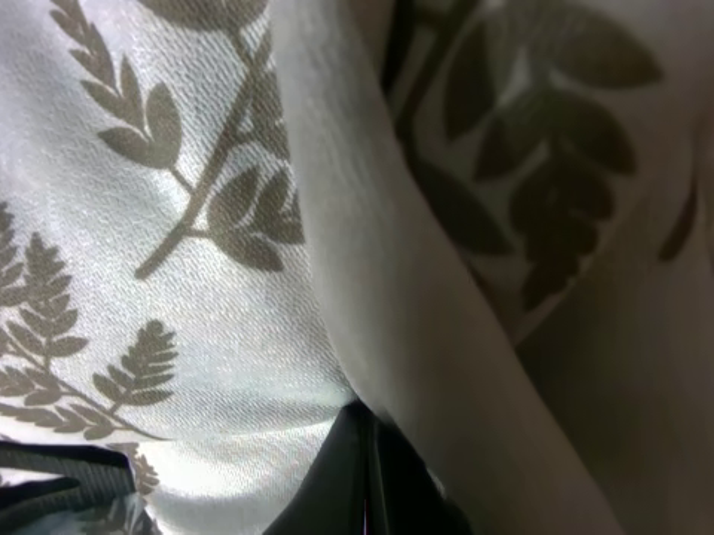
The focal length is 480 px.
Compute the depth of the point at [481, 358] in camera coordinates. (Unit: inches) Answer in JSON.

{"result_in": 3.0}

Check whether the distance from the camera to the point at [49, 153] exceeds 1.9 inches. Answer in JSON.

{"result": true}

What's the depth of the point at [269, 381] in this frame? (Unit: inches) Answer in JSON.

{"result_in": 4.1}

